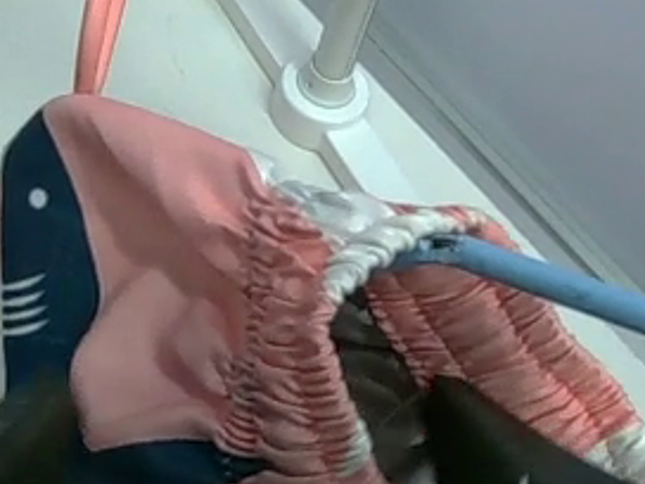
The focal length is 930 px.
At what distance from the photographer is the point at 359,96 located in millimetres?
565

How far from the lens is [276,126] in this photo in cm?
57.2

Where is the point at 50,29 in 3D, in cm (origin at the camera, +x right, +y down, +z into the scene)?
(-16.8, -13.1, 56.7)

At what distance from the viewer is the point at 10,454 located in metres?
0.111

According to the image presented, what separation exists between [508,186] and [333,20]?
0.587 feet

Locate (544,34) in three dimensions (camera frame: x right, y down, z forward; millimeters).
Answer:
(139, -130, 598)

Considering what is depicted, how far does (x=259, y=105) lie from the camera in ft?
1.898

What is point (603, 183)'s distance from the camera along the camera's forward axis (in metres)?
0.609

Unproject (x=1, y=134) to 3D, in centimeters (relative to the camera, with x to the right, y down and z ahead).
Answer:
(-18.2, -6.1, 51.5)

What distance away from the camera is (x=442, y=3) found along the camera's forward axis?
65.4 cm

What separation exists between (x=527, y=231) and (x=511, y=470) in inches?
19.65

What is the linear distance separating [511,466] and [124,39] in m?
0.515

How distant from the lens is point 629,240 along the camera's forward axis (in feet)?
2.003

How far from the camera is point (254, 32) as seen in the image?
0.592 m

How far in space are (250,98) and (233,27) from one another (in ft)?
0.195

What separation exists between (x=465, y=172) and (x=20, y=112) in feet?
0.919

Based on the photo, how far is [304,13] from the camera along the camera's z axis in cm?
61.2

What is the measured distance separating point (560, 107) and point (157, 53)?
0.260 m
